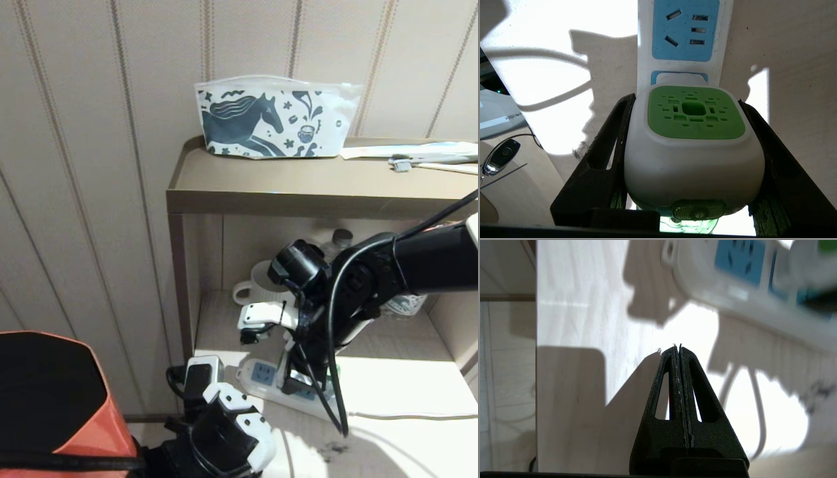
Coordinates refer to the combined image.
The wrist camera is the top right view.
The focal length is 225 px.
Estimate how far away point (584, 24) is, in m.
0.149
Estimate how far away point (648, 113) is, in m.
0.087
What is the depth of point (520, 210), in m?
1.374
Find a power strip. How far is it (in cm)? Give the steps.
Pixel: (685, 33)
Edge pixels: (638, 40), (726, 41)
Span in pixels = sqrt((726 - 638)^2 + (41 - 40)^2) = 88 px
True span: about 5.7 cm
Distance from the camera = focal length * true span / span in pixels = 225 * 5.7 / 88 = 14.6 cm
